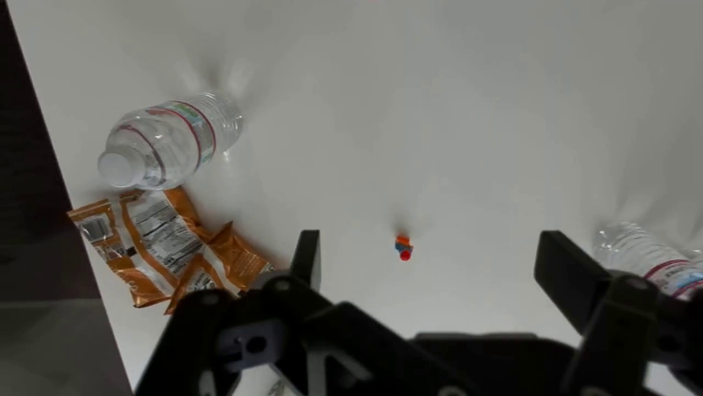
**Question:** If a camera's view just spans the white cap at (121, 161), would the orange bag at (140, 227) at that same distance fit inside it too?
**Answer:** no

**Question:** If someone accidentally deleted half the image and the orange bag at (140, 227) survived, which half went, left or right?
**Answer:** right

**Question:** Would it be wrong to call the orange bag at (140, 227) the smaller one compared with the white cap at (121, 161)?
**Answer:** yes

